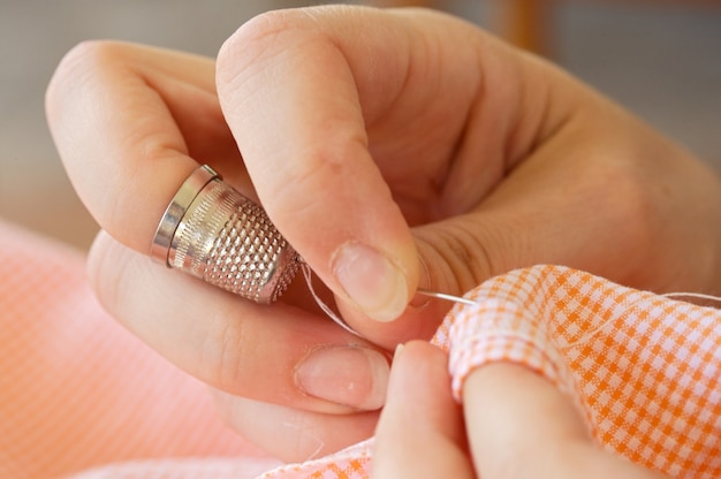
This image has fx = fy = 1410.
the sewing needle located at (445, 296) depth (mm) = 186
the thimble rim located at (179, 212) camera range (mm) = 203
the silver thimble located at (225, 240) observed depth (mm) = 199
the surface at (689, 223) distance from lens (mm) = 264
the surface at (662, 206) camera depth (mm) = 256
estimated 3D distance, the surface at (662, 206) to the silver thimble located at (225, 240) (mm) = 94
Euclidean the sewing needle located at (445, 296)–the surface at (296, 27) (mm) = 45
